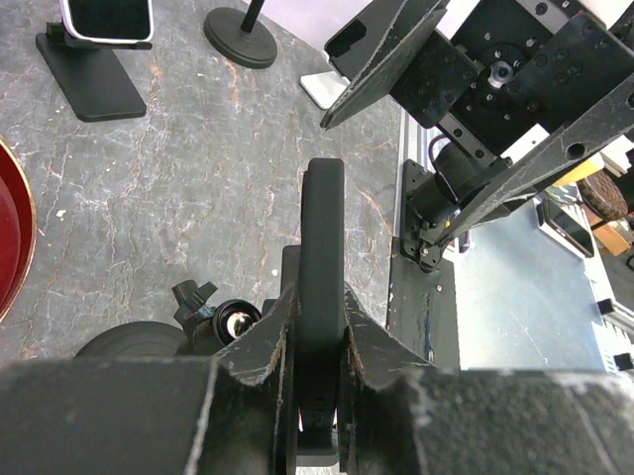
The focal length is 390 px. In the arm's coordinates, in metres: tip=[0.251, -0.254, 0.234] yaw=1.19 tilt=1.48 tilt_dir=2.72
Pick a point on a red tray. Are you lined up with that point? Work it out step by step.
Red tray: pixel (18, 225)
Where the gripper would land if lowered straight down: (193, 398)
Offset right in the picture ≈ -0.162 m
Offset up in the picture ≈ 0.112 m
Picture right, in the arm's axes = (cos(yaw), sin(yaw)) = (cos(1.19), sin(1.19)) = (0.372, 0.928)
Picture up, in the arm's axes = (-sin(yaw), cos(yaw)) = (-0.928, 0.372)
Move = offset right × picture right + offset up × picture up = -0.162 × (0.372, 0.928) + 0.112 × (-0.928, 0.372) = (-0.164, -0.109) m
Target = tip + move = (0.251, -0.254) + (-0.164, -0.109) = (0.087, -0.363) m
Length of the move = √((-0.164)² + (-0.109)²) = 0.197 m
Lined up (within 0.02 m)? 0.197 ≥ 0.02, so no
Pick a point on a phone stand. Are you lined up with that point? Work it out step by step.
Phone stand: pixel (100, 91)
Where the gripper would land if lowered straight down: (193, 398)
Offset right in the picture ≈ -0.154 m
Offset up in the picture ≈ 0.287 m
Picture right, in the arm's axes = (cos(yaw), sin(yaw)) = (cos(1.19), sin(1.19)) = (0.372, 0.928)
Picture up, in the arm's axes = (-sin(yaw), cos(yaw)) = (-0.928, 0.372)
Move = offset right × picture right + offset up × picture up = -0.154 × (0.372, 0.928) + 0.287 × (-0.928, 0.372) = (-0.324, -0.036) m
Target = tip + move = (0.251, -0.254) + (-0.324, -0.036) = (-0.073, -0.290) m
Length of the move = √((-0.324)² + (-0.036)²) = 0.326 m
Lined up (within 0.02 m)? 0.326 ≥ 0.02, so no
